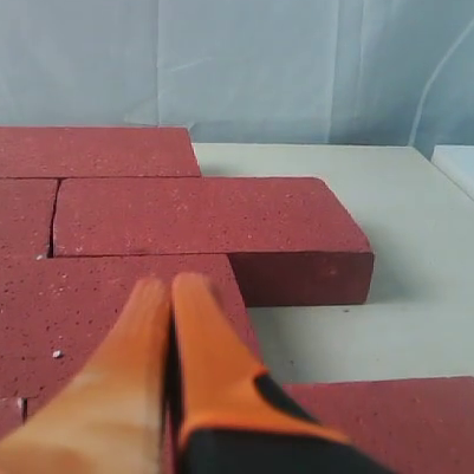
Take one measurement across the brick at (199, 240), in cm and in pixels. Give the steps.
Actual span ≈ 22.9 cm
Edge pixels: (53, 239), (367, 243)
Span in the image = √((367 - 53)² + (243 - 239)²) = 314 px
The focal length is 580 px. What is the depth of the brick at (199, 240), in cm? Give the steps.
Distance from the camera = focal length · actual span / span in the image = 580 · 22.9 / 314 = 42.3 cm
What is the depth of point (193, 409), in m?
0.072
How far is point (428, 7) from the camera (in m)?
0.680
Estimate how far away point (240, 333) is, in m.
0.336
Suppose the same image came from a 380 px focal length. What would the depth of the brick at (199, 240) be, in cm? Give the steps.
Distance from the camera = focal length · actual span / span in the image = 380 · 22.9 / 314 = 27.7 cm
